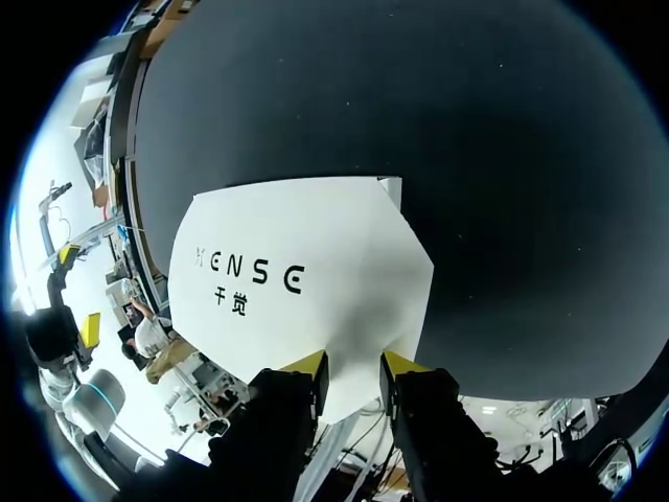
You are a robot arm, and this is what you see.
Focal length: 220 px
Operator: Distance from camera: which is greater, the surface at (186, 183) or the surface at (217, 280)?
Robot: the surface at (186, 183)
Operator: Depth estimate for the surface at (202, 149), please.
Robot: around 20.3 cm
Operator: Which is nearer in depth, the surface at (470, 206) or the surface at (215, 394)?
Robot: the surface at (470, 206)
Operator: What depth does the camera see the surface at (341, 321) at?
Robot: around 11.7 cm
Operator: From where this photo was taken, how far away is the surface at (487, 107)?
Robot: around 9.1 cm
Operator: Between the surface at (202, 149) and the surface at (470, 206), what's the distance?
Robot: around 30.0 cm
